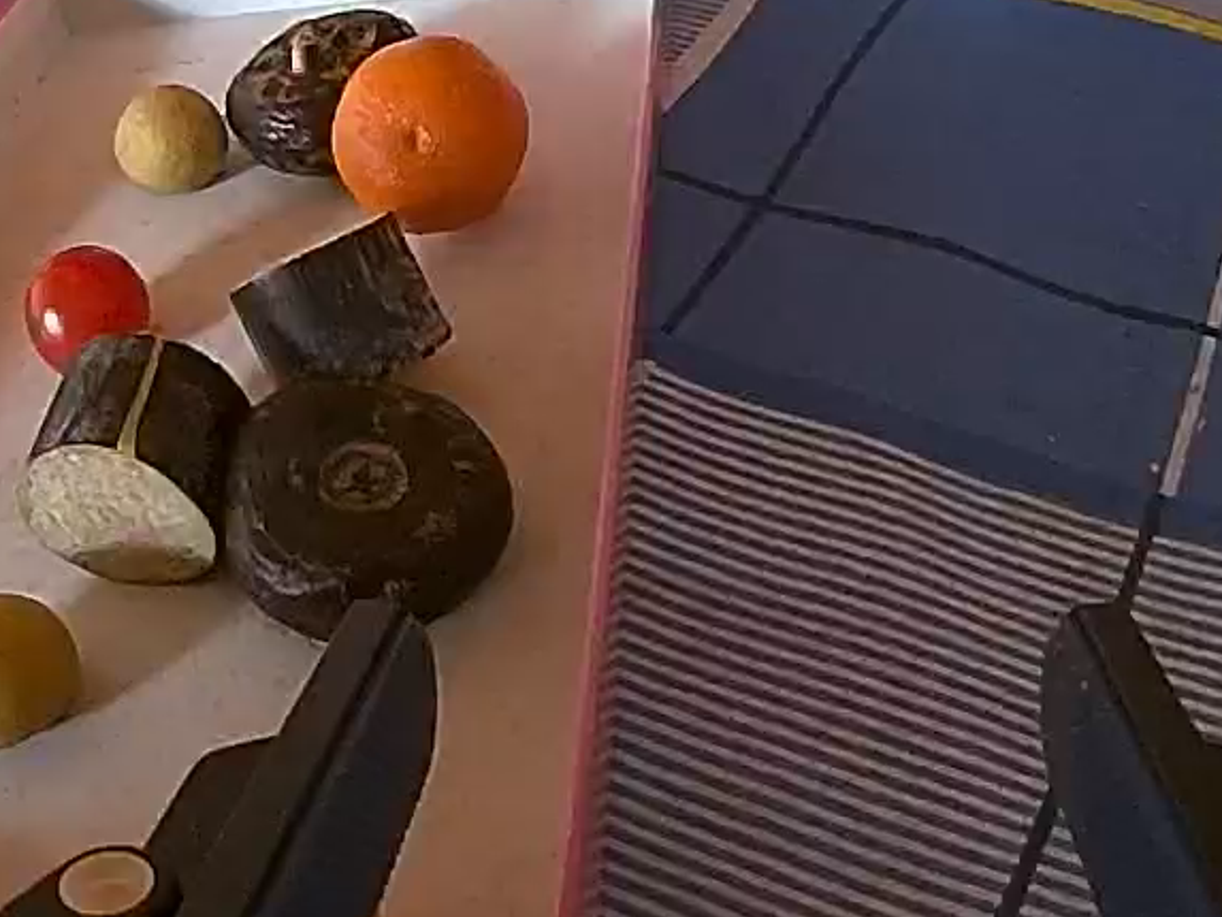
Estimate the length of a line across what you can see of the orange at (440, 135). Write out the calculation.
Physical span ≈ 3.8 cm
Edge pixels: (344, 90), (518, 173)
Apparent span = √((518 - 344)² + (173 - 90)²) = 193 px
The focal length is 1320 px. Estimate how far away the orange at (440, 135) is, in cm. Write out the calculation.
Distance from the camera = focal length · physical span / apparent span = 1320 · 3.8 / 193 = 26.0 cm
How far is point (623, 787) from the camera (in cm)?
17.6
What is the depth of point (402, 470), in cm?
19.0
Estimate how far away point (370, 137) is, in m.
0.25
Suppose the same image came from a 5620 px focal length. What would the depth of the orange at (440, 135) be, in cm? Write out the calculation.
Distance from the camera = focal length · physical span / apparent span = 5620 · 3.8 / 193 = 110.7 cm
